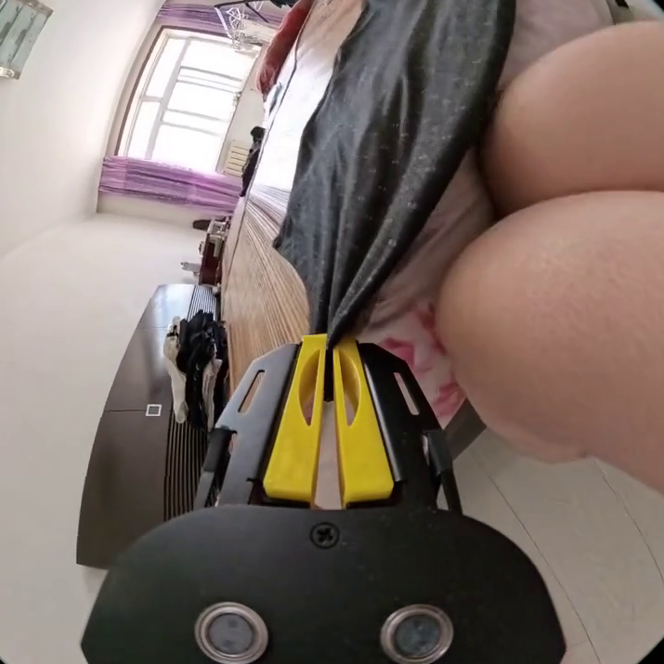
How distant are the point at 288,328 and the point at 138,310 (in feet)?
8.736

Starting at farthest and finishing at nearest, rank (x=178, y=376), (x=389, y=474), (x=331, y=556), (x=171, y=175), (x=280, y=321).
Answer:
(x=171, y=175), (x=178, y=376), (x=280, y=321), (x=389, y=474), (x=331, y=556)

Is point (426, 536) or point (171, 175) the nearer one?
point (426, 536)

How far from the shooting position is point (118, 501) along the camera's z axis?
936 millimetres

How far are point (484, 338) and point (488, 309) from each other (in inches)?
0.87

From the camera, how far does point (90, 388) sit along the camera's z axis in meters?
1.437

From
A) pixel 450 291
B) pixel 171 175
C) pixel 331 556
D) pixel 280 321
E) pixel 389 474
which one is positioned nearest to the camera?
pixel 331 556

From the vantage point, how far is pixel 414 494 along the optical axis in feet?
0.197

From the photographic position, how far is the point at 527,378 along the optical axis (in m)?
0.140

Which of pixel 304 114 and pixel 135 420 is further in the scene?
pixel 135 420

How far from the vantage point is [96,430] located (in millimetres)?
1216

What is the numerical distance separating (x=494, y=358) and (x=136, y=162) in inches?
236.62

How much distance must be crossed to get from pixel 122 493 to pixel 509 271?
69.90 inches

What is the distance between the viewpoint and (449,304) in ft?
0.670

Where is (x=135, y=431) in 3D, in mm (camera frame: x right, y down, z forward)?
(-1259, 634, 1312)

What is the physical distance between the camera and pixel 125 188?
12.085 feet

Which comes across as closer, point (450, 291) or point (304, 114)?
point (450, 291)

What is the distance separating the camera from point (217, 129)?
3.759 meters

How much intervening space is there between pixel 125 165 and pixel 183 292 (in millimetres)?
3540

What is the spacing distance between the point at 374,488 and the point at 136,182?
5.999 metres

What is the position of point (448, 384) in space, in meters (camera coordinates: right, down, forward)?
(0.150, 0.066, 0.314)

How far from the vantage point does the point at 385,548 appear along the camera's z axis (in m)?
0.043

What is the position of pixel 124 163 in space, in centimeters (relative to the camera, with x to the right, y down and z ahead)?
(-393.7, -325.4, 342.0)
